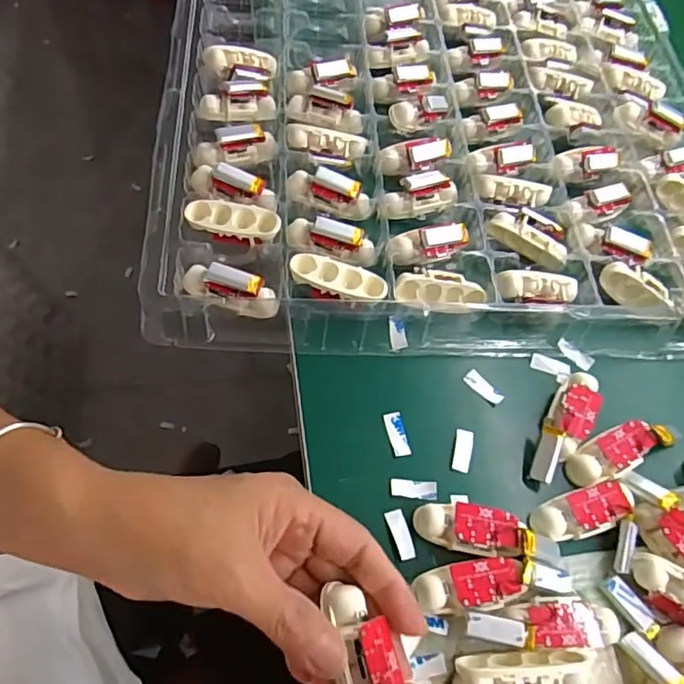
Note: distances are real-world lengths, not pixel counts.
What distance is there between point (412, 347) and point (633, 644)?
20.3cm

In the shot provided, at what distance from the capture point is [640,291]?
0.402 m

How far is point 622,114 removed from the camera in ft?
1.621

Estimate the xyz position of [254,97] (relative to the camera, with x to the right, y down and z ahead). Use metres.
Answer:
(-0.070, -0.195, 0.449)

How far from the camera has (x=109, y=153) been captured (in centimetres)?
143.8

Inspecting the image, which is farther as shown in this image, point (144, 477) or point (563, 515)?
point (563, 515)

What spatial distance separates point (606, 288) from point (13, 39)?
5.864ft

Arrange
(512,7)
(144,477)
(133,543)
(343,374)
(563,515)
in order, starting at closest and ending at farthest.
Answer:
(133,543), (144,477), (563,515), (343,374), (512,7)

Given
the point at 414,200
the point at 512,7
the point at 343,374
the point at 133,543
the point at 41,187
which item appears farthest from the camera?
the point at 41,187

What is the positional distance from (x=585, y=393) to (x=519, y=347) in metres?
0.051

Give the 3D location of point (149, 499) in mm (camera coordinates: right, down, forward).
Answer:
(-81, 66, 237)

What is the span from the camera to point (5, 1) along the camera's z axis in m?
1.539

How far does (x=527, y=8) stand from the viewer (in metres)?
0.537

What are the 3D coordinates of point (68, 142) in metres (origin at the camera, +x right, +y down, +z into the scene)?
(-0.681, -0.497, 1.383)

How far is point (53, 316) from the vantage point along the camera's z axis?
41.99 inches

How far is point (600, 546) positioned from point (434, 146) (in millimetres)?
298

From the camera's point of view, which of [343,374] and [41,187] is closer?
[343,374]

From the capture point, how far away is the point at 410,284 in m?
0.379

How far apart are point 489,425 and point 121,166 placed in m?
1.303

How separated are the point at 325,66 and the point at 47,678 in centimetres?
47.8

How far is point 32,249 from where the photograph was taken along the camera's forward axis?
1.195 m

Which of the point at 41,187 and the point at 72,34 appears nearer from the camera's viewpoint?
the point at 41,187

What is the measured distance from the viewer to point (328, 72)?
1.556 feet
